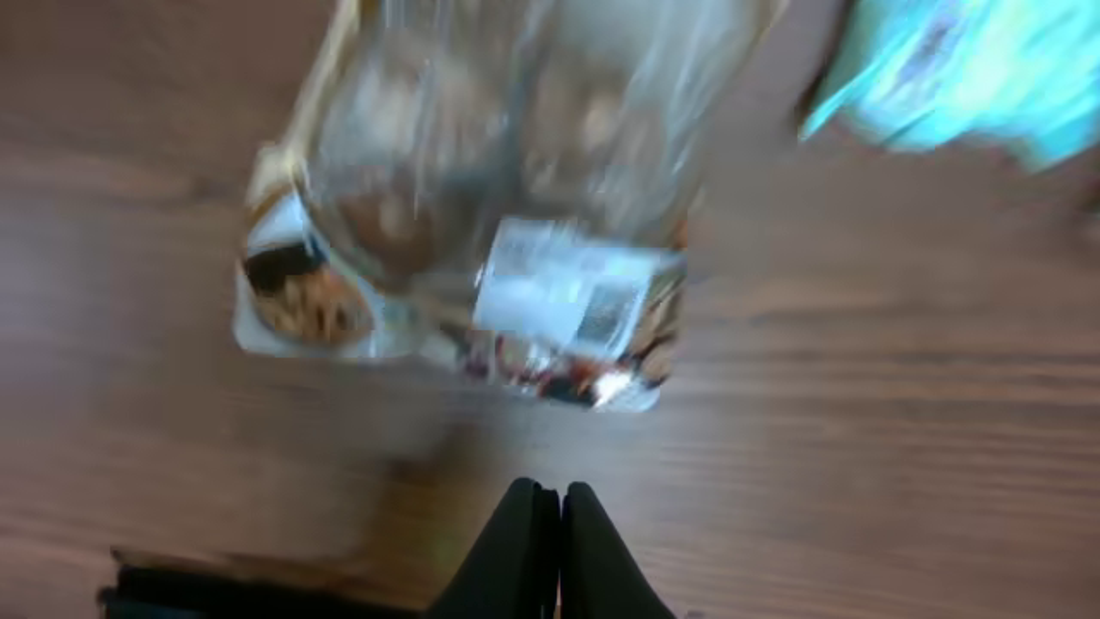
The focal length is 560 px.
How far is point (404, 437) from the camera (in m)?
0.24
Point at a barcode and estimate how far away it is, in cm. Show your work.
Position in the image: (602, 327)
Edge pixels: (596, 345), (617, 286)
Apparent size = √((617 − 596)² + (345 − 286)²) = 63 px
Physical size ≈ 2.0 cm
Depth = focal length × physical size / apparent size = 560 × 2.0 / 63 = 17.8 cm
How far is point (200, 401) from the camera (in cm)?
23.8
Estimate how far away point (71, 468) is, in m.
0.26
